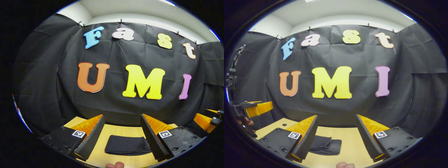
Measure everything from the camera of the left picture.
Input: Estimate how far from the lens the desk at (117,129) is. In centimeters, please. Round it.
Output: 53cm
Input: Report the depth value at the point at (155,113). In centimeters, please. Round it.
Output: 52cm
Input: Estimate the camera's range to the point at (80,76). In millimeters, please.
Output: 652mm
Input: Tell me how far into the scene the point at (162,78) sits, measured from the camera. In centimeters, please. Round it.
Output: 51cm
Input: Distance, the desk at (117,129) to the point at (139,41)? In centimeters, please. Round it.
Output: 93cm
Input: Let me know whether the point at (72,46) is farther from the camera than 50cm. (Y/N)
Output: Y
